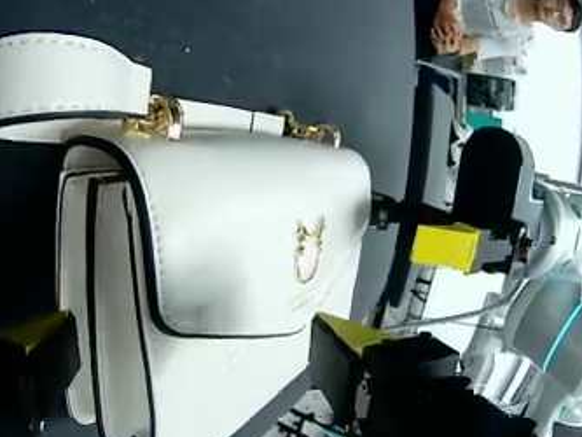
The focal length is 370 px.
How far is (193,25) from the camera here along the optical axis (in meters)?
0.149

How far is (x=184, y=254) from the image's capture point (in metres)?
0.099

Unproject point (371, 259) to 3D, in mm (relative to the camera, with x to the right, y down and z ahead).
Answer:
(127, 64, 568)

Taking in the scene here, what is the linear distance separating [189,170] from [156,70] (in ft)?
0.204

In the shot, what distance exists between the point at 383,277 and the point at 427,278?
461.5 centimetres

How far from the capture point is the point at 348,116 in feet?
1.146

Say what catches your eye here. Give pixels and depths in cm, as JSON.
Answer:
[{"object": "white bag", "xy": [221, 249], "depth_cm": 11.3}, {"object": "looped strap", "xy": [63, 88], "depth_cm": 6.6}]

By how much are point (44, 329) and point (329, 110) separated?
10.84 inches

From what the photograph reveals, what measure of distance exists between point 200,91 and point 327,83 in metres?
0.157

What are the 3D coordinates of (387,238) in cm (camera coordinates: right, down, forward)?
(17.2, 3.7, 64.4)

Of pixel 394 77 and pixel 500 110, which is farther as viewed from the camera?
pixel 500 110

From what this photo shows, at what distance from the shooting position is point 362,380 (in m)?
0.085

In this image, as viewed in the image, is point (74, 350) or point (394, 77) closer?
point (74, 350)

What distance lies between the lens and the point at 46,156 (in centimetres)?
10.4

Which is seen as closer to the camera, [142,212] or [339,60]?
[142,212]

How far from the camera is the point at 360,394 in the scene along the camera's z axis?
0.085 m

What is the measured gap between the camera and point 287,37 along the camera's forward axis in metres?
0.223

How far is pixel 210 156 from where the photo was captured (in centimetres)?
11.8
